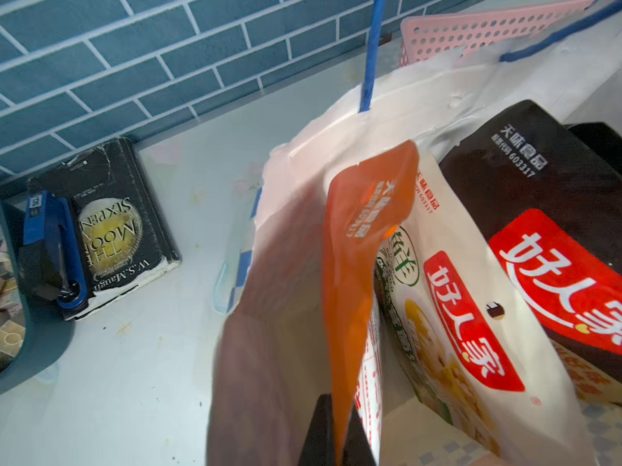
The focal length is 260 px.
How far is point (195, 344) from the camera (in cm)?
34.1
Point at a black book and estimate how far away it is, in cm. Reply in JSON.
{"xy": [127, 246], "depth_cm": 35.5}
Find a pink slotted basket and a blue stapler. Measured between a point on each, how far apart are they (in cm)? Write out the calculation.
Pink slotted basket: at (438, 33), depth ≈ 38.4 cm
Blue stapler: at (49, 258), depth ≈ 30.5 cm
Gap in the image plane ≈ 57.5 cm
Depth gap = 38.4 - 30.5 = 7.9 cm
Total distance = √(gap in the image plane² + depth gap²) = √(57.5² + 7.9²) = 58.0 cm
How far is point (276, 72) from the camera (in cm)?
44.4
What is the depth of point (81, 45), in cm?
31.1
